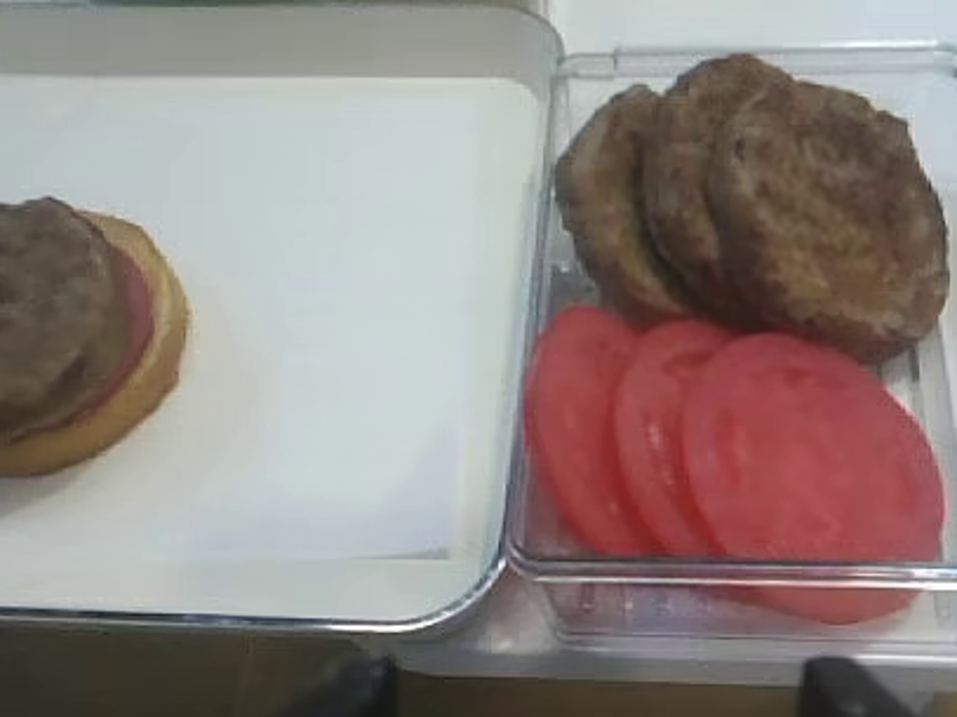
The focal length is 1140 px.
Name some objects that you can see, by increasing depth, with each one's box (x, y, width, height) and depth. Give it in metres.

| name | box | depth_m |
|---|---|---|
| red tomato slice | [614, 320, 117, 235] | 0.309 |
| red tomato slice | [682, 334, 263, 289] | 0.312 |
| red tomato slice | [524, 306, 132, 249] | 0.313 |
| brown burger patty | [642, 54, 150, 259] | 0.330 |
| brown burger patty | [555, 87, 139, 235] | 0.337 |
| brown burger patty | [708, 85, 240, 275] | 0.339 |

